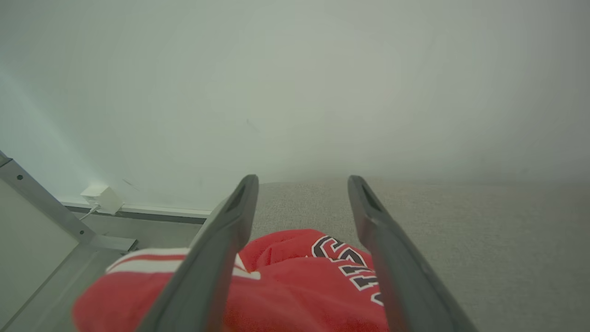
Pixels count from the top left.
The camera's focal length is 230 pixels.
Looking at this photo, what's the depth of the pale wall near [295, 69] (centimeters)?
36.8 cm
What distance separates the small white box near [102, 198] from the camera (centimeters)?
69.9 cm
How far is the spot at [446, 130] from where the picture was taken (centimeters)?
38.4 cm
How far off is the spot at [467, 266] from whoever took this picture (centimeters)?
20.4 cm
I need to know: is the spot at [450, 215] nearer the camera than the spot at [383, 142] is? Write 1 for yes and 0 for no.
1
